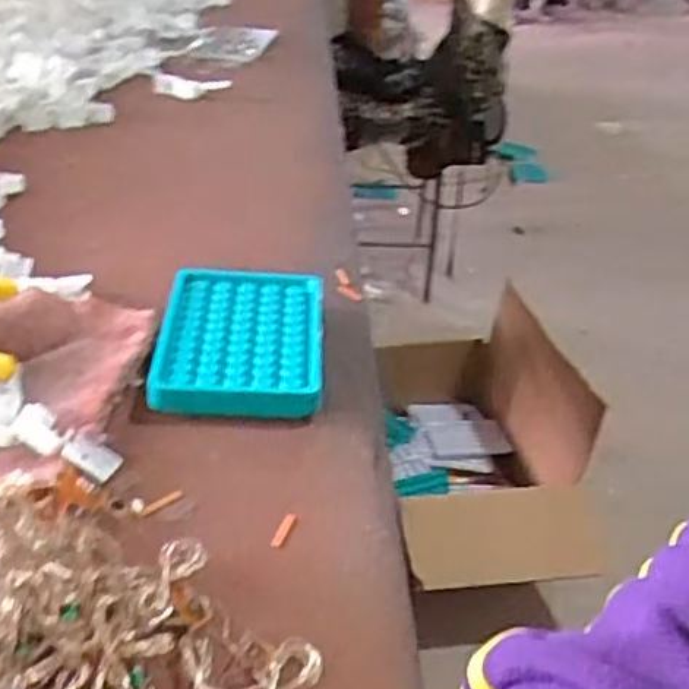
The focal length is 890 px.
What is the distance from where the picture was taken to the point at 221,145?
3.144 ft

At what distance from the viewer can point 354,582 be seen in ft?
1.329

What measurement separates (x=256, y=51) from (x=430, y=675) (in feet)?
2.775

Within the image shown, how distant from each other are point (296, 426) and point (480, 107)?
150.6cm

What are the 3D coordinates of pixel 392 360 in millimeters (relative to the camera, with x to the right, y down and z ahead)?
(84, 29, 1601)

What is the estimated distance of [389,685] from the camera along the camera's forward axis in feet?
1.182

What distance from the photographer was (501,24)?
6.316 feet

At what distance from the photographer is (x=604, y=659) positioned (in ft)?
0.933

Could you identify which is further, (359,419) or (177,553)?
(359,419)

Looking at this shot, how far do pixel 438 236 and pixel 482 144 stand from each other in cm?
24.5

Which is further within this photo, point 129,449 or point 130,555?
point 129,449

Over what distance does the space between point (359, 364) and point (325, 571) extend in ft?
0.544

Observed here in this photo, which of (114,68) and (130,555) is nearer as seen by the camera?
(130,555)

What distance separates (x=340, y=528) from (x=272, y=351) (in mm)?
131

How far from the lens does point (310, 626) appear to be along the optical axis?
38.0cm

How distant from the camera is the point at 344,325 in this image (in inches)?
22.89

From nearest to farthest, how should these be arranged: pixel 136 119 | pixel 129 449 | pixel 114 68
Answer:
1. pixel 129 449
2. pixel 136 119
3. pixel 114 68

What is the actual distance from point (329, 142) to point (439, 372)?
725 millimetres

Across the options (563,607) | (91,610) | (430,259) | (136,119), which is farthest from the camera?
(430,259)

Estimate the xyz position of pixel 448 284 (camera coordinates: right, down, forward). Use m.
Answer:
(0.237, -0.138, 2.102)

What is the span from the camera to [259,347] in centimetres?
53.2

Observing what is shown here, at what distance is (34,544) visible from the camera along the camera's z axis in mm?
323

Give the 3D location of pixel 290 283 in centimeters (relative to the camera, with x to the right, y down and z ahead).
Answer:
(-3.6, -4.0, 59.0)
